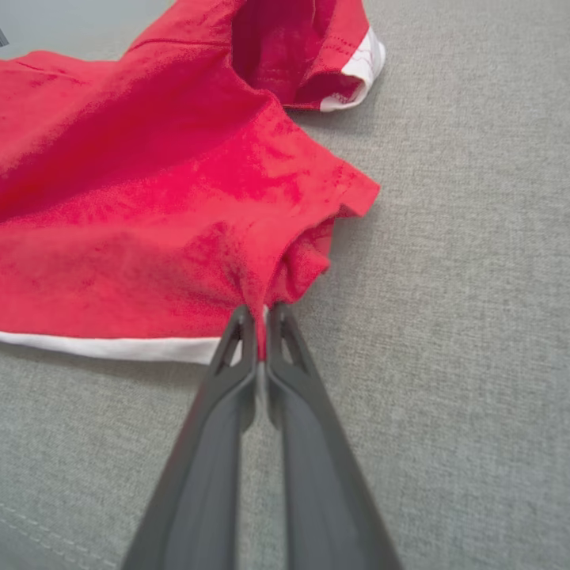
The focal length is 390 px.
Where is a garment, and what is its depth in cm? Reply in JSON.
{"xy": [97, 200], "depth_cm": 20.2}
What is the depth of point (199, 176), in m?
0.193
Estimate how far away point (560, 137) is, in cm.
17.3
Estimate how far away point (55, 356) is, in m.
0.176
